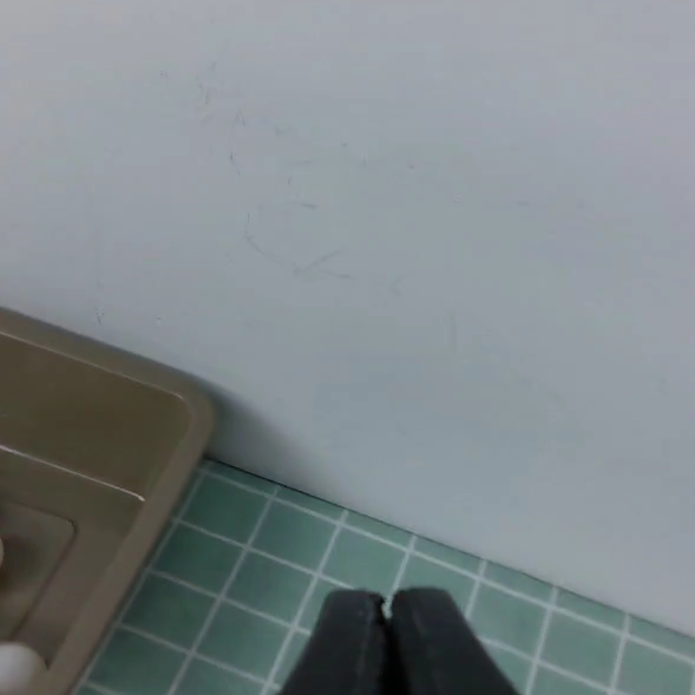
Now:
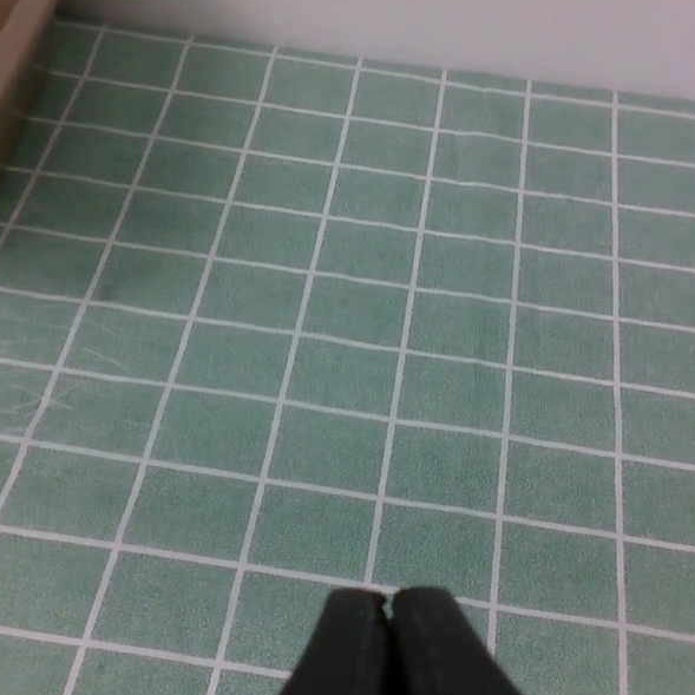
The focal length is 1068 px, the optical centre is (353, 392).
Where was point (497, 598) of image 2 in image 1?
out of view
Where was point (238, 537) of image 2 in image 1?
out of view
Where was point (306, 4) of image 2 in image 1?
[374, 492]
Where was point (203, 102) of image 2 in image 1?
[270, 563]
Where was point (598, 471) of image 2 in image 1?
out of view
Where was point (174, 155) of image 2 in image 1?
[233, 621]
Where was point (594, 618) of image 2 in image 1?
out of view
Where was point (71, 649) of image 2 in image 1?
out of view
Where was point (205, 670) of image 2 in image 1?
out of view
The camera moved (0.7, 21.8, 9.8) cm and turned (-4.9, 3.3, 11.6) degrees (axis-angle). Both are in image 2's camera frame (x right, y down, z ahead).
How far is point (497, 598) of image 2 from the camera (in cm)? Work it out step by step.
In image 1: out of view, so can't triangulate
Depth ≈ 40.3 cm
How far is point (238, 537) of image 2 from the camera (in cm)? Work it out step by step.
In image 1: out of view, so can't triangulate
Depth ≈ 41.1 cm
